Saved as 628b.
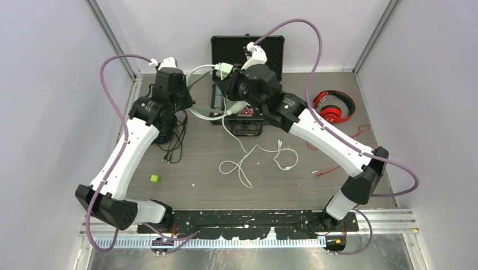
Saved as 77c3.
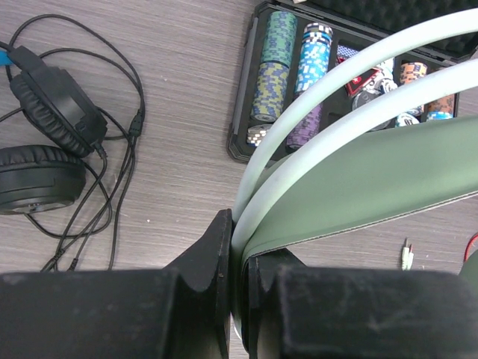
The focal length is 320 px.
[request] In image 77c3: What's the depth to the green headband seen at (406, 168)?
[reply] about 9.2 cm
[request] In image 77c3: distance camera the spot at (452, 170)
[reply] about 8.8 cm
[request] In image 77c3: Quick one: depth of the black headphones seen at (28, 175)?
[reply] about 29.9 cm
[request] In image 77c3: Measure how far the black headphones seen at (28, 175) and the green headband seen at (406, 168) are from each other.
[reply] about 31.9 cm
